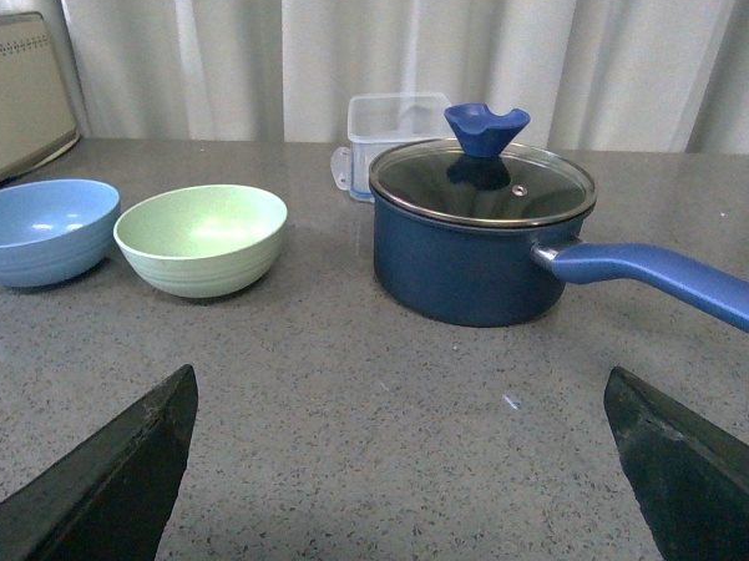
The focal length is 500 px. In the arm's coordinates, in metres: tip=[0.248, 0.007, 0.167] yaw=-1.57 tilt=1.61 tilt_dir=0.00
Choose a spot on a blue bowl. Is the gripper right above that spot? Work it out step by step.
Blue bowl: at (14, 252)
Going straight down, the gripper lands: below the picture
Gap right in the picture ~ -0.256 m
Gap up in the picture ~ 0.243 m
Picture right, in the arm's axes = (cos(yaw), sin(yaw)) = (cos(-1.57), sin(-1.57)) = (0.001, -1.000)
Picture up, in the arm's axes = (-sin(yaw), cos(yaw)) = (1.000, 0.001)
Move = gap right * picture right + gap up * picture up = -0.256 * (0.001, -1.000) + 0.243 * (1.000, 0.001) = (0.243, 0.256) m
Target = tip + move = (0.248, 0.007) + (0.243, 0.256) = (0.491, 0.263) m
Length of the move = sqrt(0.243**2 + 0.256**2) = 0.353 m
Lined up (within 0.02 m)? 0.353 >= 0.02, so no
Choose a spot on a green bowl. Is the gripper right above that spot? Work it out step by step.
Green bowl: at (205, 239)
Going straight down, the gripper lands: below the picture
Gap right in the picture ~ -0.143 m
Gap up in the picture ~ 0.327 m
Picture right, in the arm's axes = (cos(yaw), sin(yaw)) = (cos(-1.57), sin(-1.57)) = (0.001, -1.000)
Picture up, in the arm's axes = (-sin(yaw), cos(yaw)) = (1.000, 0.001)
Move = gap right * picture right + gap up * picture up = -0.143 * (0.001, -1.000) + 0.327 * (1.000, 0.001) = (0.327, 0.143) m
Target = tip + move = (0.248, 0.007) + (0.327, 0.143) = (0.575, 0.150) m
Length of the move = sqrt(0.327**2 + 0.143**2) = 0.357 m
Lined up (within 0.02 m)? 0.357 >= 0.02, so no
